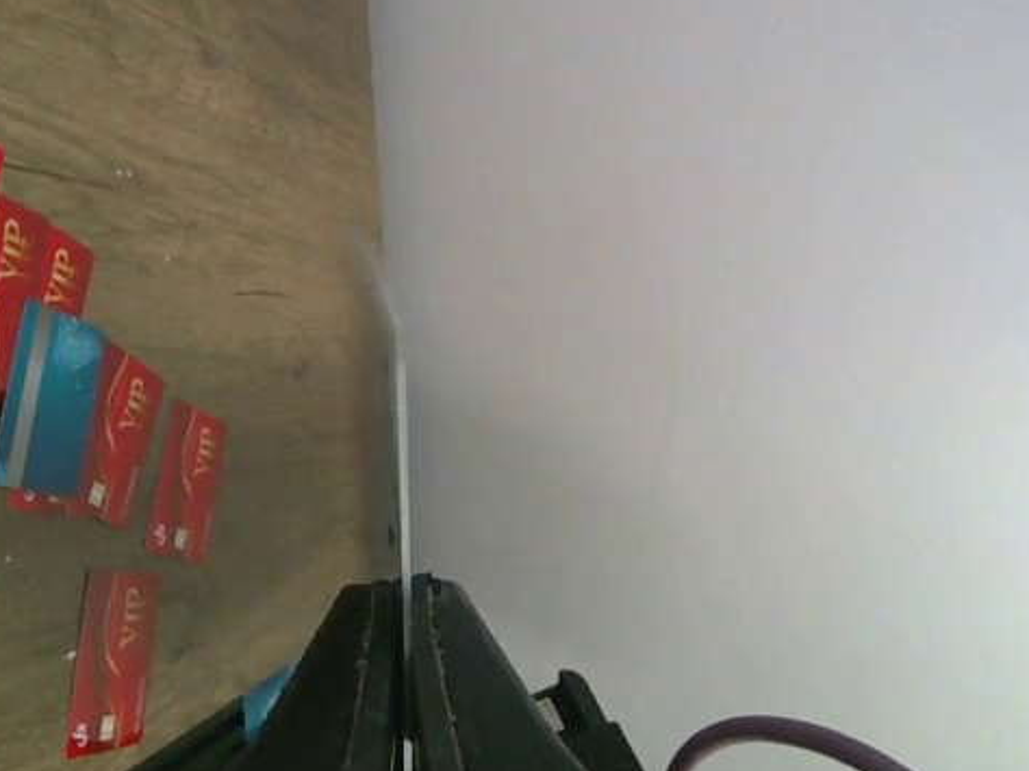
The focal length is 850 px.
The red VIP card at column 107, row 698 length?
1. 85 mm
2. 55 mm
1
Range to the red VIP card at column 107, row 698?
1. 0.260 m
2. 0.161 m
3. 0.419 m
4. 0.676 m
3
